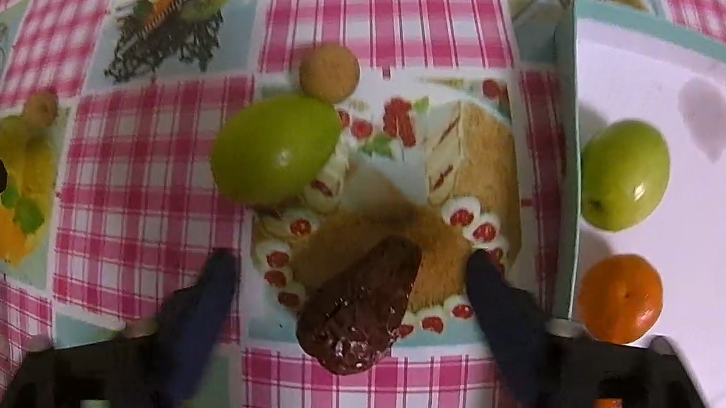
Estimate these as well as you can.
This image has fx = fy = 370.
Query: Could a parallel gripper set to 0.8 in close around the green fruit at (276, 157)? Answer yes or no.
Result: No
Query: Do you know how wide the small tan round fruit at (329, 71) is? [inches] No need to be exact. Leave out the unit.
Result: 1
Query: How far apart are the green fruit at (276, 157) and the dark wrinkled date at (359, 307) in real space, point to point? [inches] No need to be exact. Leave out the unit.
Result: 2
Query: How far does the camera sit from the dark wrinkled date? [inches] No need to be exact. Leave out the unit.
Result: 4
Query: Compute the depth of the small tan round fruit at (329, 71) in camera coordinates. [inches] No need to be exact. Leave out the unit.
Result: 6
